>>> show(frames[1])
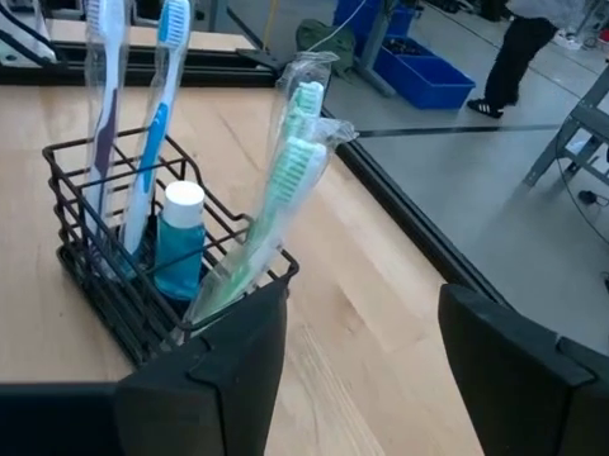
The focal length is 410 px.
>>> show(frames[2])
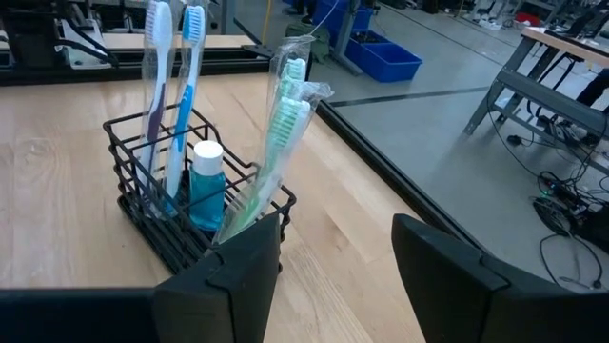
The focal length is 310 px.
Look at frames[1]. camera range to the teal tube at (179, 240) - 250 mm
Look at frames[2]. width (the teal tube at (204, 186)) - 29 mm
